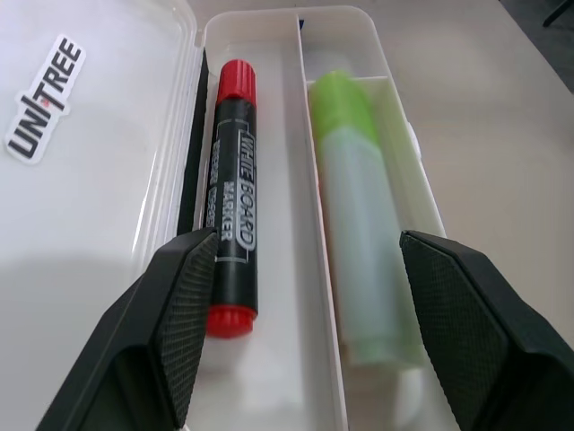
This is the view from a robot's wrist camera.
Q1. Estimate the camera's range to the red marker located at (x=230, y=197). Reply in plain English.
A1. Close to 115mm.

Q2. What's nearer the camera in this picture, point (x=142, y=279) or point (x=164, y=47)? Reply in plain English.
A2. The nearer one is point (x=142, y=279).

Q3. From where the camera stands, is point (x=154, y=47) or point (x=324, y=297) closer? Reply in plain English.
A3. I'd say point (x=324, y=297).

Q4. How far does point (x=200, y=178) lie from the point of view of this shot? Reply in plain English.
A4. Somewhere near 132mm.

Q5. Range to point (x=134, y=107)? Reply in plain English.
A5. I'd say 113mm.

